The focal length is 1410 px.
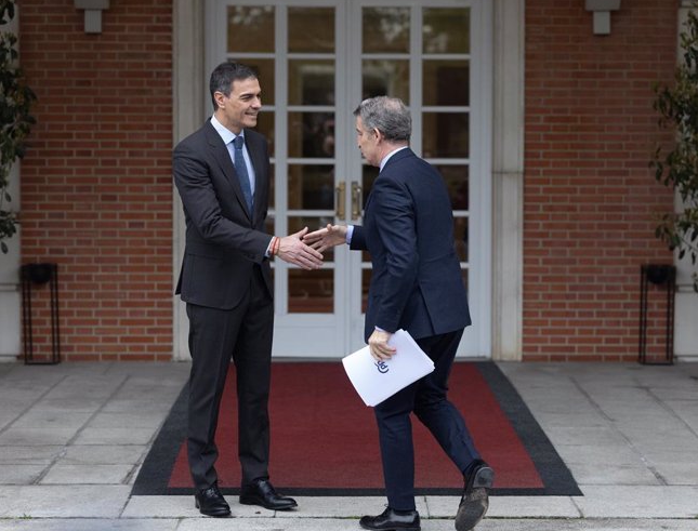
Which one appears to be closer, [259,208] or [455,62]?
[259,208]

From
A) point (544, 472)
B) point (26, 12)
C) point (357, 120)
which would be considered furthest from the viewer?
point (26, 12)

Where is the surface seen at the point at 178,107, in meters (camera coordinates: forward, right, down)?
(9.75, -1.19, -1.10)

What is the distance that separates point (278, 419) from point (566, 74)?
3388 mm

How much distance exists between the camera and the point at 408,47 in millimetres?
9986

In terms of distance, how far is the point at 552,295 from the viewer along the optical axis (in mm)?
9949

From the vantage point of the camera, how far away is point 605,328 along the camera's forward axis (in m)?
9.97

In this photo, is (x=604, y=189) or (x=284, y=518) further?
(x=604, y=189)

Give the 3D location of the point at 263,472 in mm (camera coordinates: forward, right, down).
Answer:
(6055, -368, 890)

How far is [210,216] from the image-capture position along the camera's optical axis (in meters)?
5.66

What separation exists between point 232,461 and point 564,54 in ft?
14.0

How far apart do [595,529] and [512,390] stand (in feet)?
10.4

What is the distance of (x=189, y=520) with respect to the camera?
5849 millimetres

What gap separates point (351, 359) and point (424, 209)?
2.16 feet

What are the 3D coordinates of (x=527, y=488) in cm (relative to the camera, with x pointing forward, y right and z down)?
(643, 82, 102)

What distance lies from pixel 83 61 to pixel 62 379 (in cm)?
222

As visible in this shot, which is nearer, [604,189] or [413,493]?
[413,493]

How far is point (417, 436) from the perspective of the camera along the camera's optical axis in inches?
299

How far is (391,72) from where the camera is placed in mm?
10010

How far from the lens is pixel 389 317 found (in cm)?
539

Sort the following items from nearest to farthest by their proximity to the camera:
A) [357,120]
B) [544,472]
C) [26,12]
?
[357,120], [544,472], [26,12]

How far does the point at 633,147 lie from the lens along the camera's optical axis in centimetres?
984

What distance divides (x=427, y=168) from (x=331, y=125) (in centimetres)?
449
